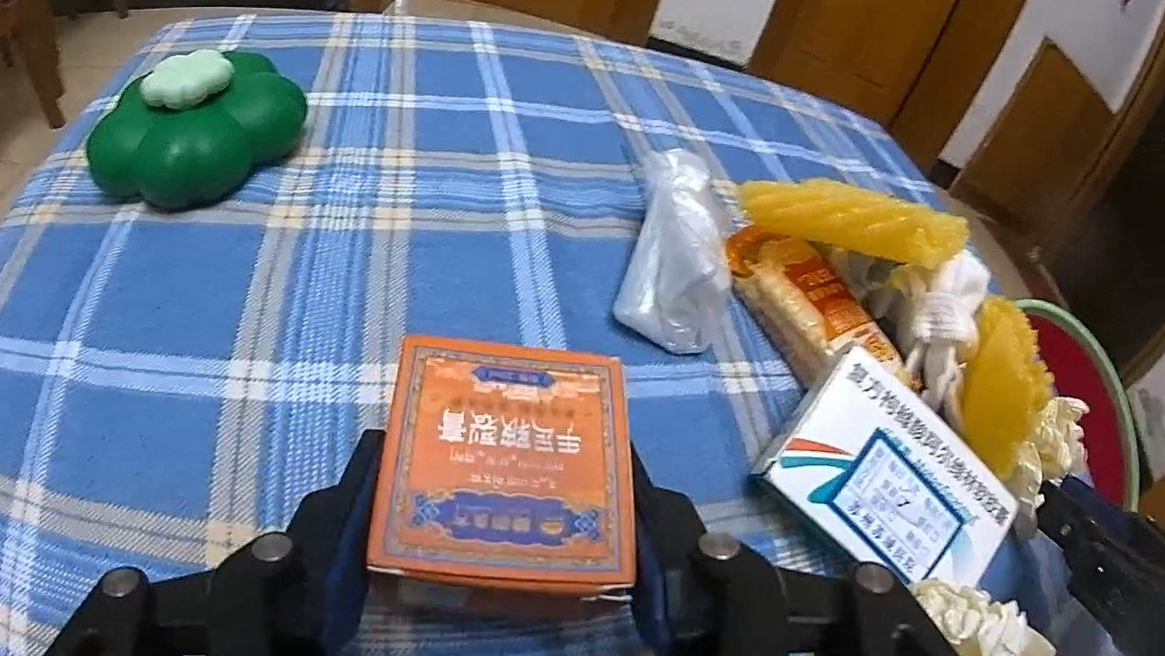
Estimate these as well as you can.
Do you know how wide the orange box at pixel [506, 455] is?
Close to 44 mm.
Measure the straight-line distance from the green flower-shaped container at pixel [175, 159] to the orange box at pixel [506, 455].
Around 154 mm.
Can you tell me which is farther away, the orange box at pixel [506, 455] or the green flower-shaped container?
It would be the green flower-shaped container.
